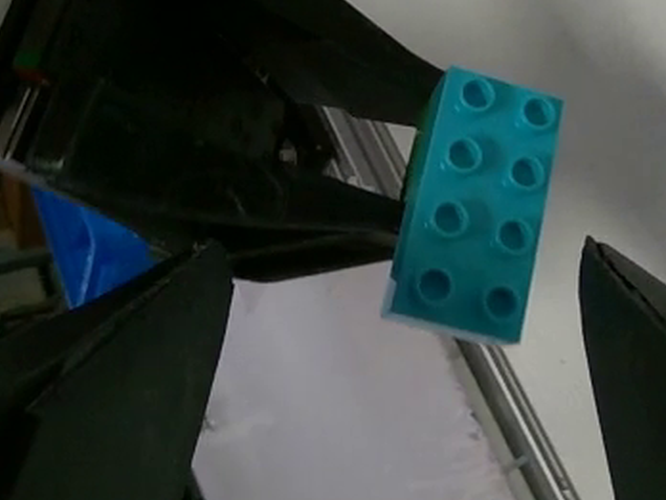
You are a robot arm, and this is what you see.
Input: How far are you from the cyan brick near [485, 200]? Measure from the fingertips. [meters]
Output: Roughly 0.038 m.
